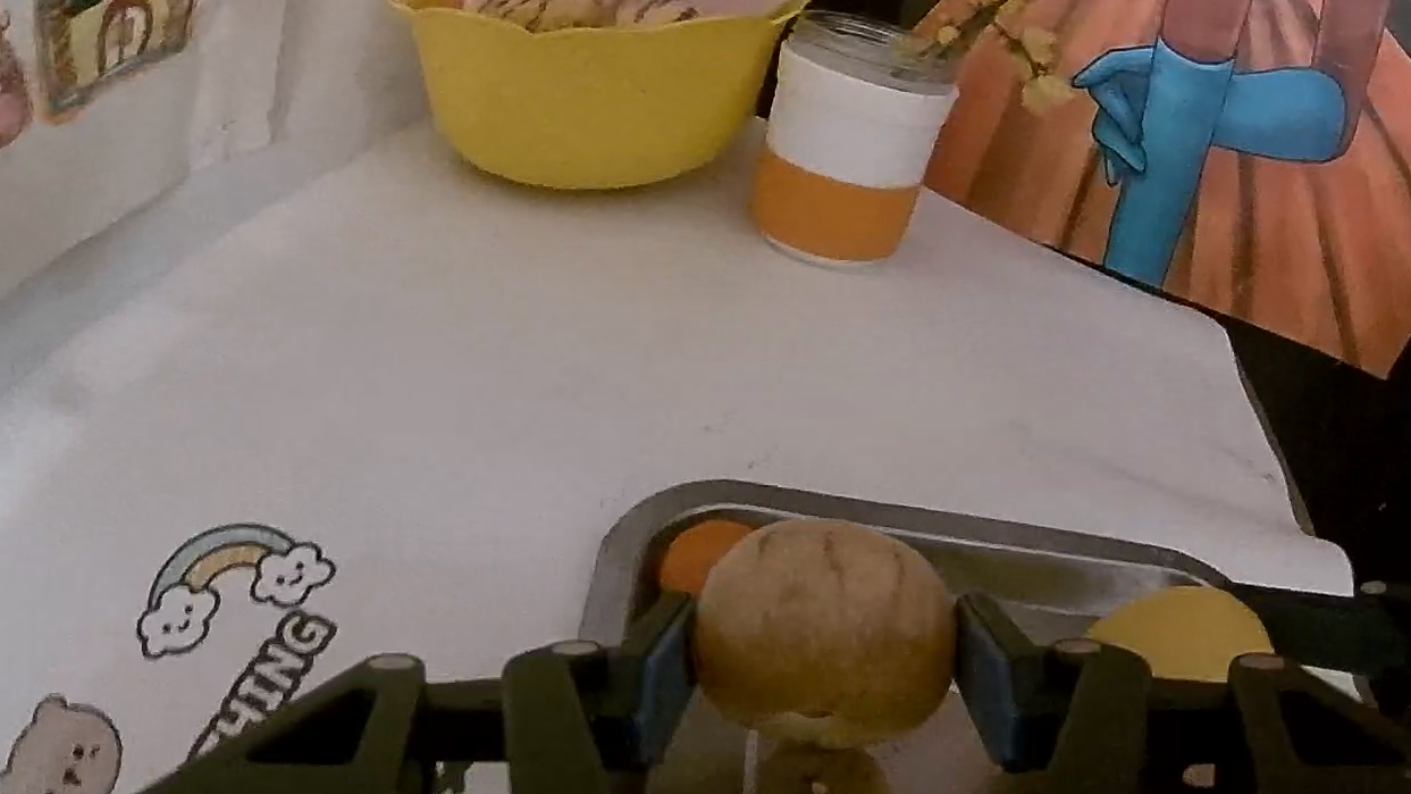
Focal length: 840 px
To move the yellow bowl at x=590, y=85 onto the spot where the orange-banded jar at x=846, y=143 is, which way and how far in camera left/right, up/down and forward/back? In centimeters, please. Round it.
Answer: 11cm right; 2cm down; 3cm forward
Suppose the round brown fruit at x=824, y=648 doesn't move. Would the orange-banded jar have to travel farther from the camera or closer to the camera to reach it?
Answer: closer
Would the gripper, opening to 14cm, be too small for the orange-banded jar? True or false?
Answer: false
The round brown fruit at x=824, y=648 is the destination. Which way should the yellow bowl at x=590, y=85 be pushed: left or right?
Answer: right
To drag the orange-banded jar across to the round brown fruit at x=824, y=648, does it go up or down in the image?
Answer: down
